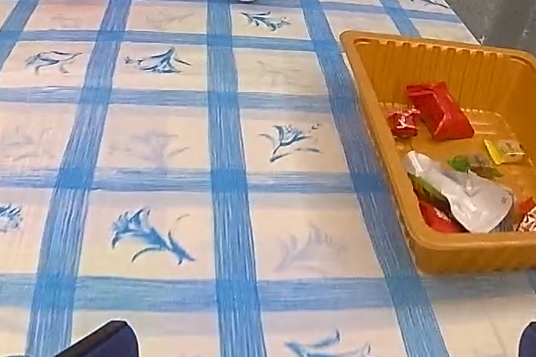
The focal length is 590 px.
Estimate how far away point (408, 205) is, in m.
0.373
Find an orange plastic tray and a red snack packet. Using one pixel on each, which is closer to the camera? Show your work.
Orange plastic tray: at (508, 98), depth ≈ 59.4 cm
Red snack packet: at (438, 108), depth ≈ 53.8 cm
Compare the depths: 53.8 < 59.4
Answer: red snack packet
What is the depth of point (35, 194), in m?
0.399
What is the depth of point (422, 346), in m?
0.367
